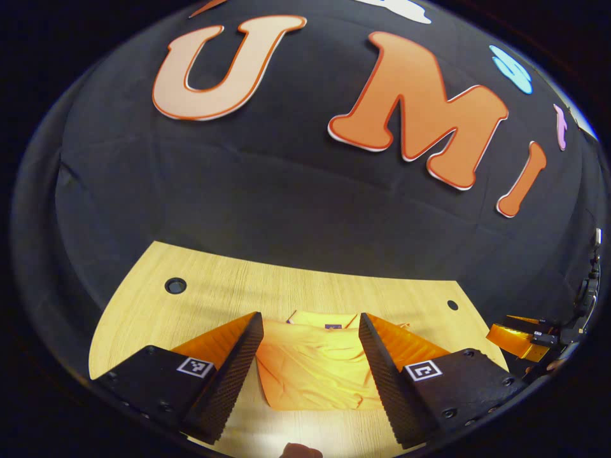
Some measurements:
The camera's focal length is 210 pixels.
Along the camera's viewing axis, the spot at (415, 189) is four hundred one millimetres out.
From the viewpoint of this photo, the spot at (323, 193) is four hundred seventeen millimetres away.
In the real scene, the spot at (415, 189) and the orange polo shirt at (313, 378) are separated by four hundred ninety-five millimetres, point to point.
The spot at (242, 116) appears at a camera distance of three hundred seven millimetres.
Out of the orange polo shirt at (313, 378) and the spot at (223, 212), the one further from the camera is the spot at (223, 212).
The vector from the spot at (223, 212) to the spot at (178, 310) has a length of two hundred eighty millimetres.
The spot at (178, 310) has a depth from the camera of three hundred fifty-four millimetres.
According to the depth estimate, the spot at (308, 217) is four hundred sixty-three millimetres from the camera.
